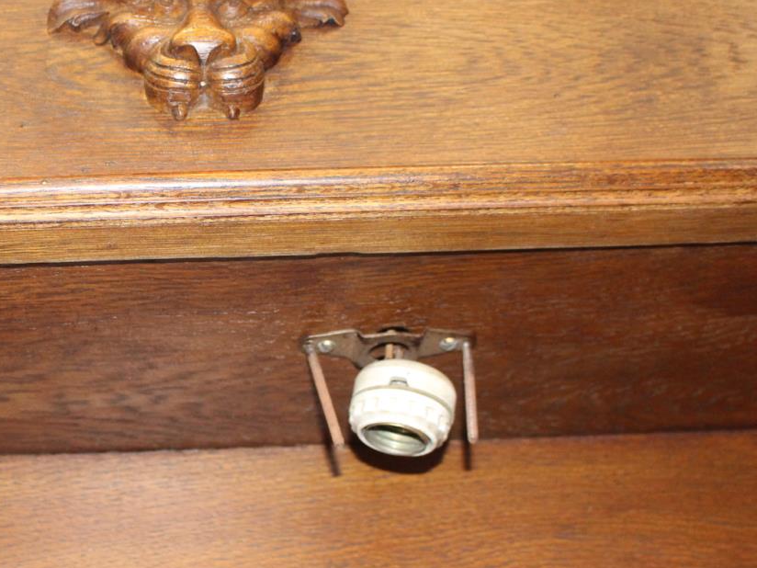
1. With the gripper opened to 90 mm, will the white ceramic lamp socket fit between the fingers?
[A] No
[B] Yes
B
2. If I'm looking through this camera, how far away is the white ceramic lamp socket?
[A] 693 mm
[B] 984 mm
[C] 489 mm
A
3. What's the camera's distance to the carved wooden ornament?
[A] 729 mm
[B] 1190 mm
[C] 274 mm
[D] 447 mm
A
